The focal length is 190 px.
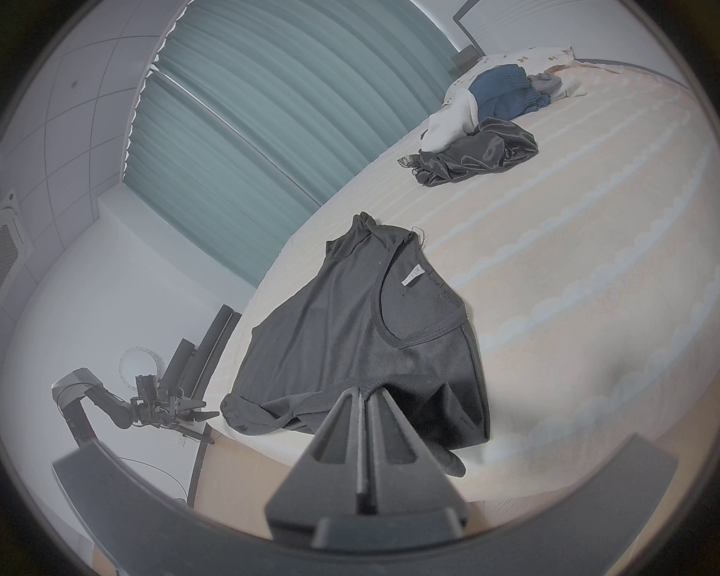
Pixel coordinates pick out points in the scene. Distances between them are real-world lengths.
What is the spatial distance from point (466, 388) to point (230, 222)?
96.80 inches

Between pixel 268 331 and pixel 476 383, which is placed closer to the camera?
pixel 476 383

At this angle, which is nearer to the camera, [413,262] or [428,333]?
[428,333]

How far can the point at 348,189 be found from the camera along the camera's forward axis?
102.9cm

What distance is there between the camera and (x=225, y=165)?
1.416 meters

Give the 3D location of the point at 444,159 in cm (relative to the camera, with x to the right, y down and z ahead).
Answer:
(15.6, -23.6, 30.1)

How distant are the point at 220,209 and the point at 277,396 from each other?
7.398ft

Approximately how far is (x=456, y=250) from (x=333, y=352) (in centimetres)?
20.5

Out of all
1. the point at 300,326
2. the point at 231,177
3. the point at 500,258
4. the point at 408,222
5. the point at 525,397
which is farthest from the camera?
the point at 231,177

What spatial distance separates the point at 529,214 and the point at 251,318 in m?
0.962

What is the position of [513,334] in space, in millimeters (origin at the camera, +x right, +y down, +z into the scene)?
(115, 35, 120)

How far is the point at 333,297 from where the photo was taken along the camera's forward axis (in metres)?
0.345

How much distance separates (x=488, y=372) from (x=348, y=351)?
0.162 m

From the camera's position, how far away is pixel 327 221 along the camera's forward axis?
33.29 inches

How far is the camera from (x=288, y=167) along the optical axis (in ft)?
4.810

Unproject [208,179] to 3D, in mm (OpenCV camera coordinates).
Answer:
(-1534, -1096, 1494)

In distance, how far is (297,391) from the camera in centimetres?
25.8

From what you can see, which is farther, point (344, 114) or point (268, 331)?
point (344, 114)

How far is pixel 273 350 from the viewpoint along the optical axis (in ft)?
1.322

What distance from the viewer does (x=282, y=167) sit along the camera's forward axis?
146.6cm

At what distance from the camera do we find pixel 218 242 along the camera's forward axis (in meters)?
2.051

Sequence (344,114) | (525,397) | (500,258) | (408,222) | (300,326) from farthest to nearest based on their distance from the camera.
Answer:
(344,114) → (300,326) → (408,222) → (500,258) → (525,397)

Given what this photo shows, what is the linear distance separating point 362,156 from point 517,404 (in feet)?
5.630
